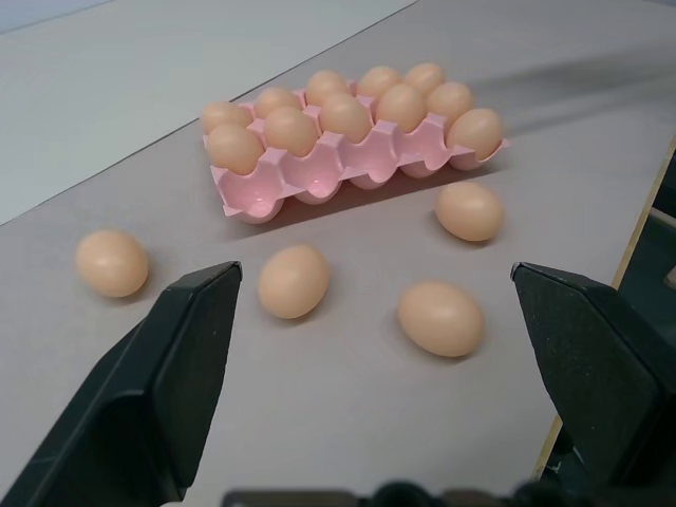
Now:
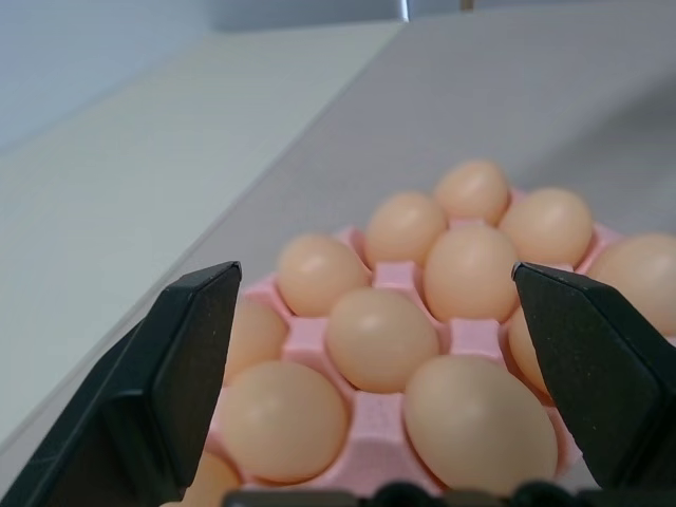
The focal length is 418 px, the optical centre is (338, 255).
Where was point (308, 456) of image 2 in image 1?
[298, 146]
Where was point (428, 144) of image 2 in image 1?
[426, 54]
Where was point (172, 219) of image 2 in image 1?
[244, 60]
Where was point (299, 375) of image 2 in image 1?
[303, 116]
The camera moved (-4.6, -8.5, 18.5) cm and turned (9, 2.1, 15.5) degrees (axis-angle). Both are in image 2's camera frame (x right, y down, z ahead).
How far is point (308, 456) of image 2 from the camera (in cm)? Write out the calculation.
Match in image 1: (298, 146)
Lens distortion: small
With the camera's turn undone = (298, 146) rotated by (-9, -2.1, -15.5) degrees = (265, 229)
Disparity in y = 229 − 456 = -227 px
Pixels from centre = 229 − 255 = -26 px
Depth = (focal length × move down − pixels from centre × move ahead) / disparity = (418 × (-8.5) − (-26) × 18.5) / (-227) = (-3553 − (-481)) / (-227) = -3072 / (-227) = 13.5 cm
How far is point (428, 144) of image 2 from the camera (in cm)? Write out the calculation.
Match in image 1: (426, 54)
Lens distortion: small
With the camera's turn undone = (426, 54) rotated by (-9, -2.1, -15.5) degrees = (361, 117)
Disparity in x = 361 − 428 = -67 px
Pixels from centre = 361 − 338 = 23 px
Depth = (focal length × move right − pixels from centre × move ahead) / disparity = (418 × (-4.6) − 23 × 18.5) / (-67) = (-1922.8 − 425.5) / (-67) = -2348.3 / (-67) = 35.0 cm
